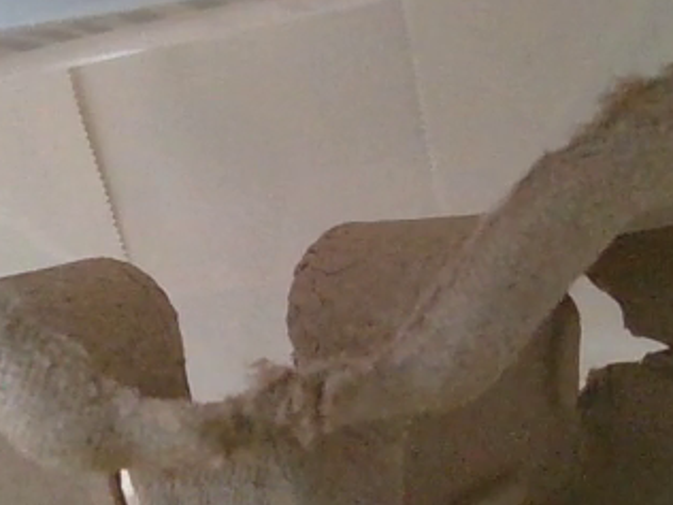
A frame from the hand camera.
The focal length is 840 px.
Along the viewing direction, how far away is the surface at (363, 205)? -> about 8 inches
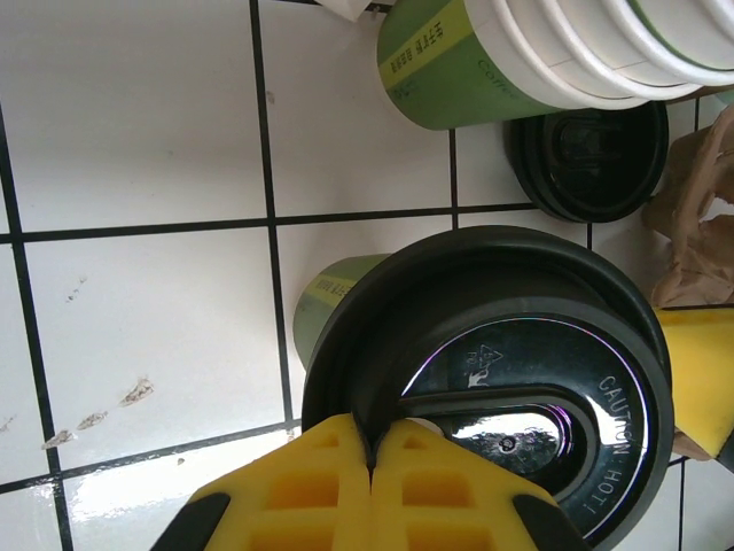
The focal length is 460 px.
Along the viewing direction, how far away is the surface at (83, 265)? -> about 7 inches
